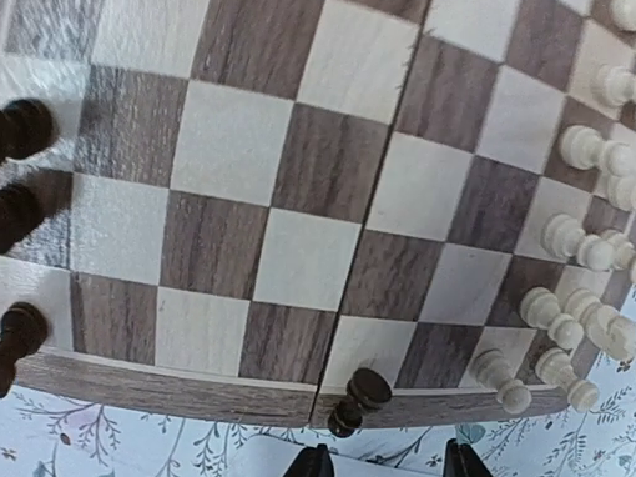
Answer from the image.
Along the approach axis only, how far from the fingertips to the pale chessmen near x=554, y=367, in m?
0.071 m
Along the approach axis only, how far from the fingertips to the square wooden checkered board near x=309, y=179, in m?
0.053 m
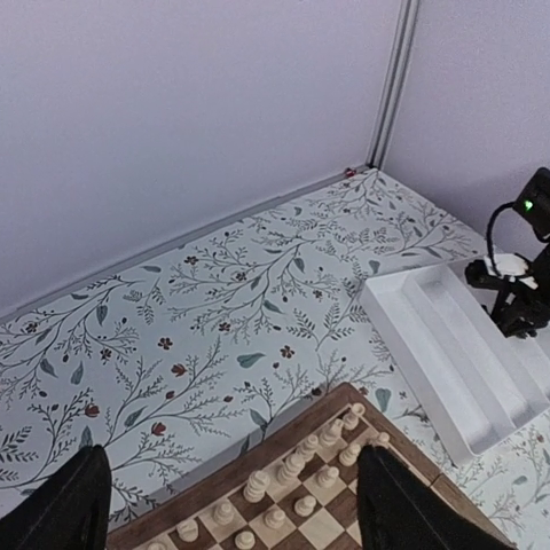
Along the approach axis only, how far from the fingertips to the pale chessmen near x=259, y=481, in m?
0.133 m
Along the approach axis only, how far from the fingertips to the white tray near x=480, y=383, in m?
0.231 m
